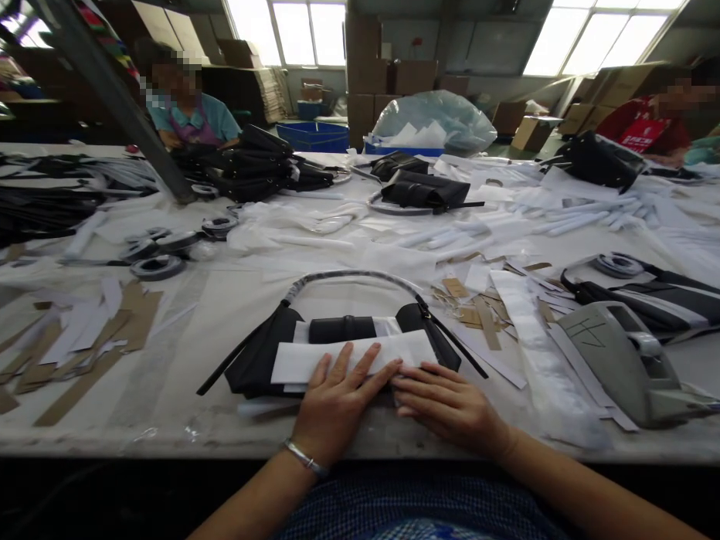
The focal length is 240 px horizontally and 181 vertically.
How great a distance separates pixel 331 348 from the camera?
361 mm

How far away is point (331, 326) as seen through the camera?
1.338 feet

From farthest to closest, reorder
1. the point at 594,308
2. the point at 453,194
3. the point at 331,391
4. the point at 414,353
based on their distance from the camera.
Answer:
the point at 453,194, the point at 594,308, the point at 414,353, the point at 331,391

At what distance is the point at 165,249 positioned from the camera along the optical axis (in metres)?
0.638

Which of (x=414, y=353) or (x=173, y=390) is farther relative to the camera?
(x=173, y=390)

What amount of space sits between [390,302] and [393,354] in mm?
186

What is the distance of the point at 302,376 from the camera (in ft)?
1.066

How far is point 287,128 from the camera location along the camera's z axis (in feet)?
7.422

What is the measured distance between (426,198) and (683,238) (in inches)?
32.67

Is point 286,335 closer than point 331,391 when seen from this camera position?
No

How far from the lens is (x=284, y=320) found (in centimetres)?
40.3

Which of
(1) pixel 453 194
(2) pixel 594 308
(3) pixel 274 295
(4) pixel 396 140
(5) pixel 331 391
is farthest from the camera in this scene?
(4) pixel 396 140

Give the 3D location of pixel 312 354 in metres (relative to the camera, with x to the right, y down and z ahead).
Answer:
(-0.067, 0.163, 0.355)

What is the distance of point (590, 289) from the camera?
461 millimetres

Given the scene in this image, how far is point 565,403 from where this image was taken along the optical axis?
319 mm

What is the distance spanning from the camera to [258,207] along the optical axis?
788 mm

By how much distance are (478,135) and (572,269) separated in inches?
80.61

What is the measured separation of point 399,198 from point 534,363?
693mm

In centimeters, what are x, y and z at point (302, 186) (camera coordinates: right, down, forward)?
(-21.5, -42.2, 94.0)

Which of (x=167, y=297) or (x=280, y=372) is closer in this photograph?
(x=280, y=372)

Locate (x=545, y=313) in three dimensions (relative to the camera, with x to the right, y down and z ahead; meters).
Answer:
(0.381, 0.117, 0.456)

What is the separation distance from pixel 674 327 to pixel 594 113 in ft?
20.361

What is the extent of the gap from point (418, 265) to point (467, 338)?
23.9 cm
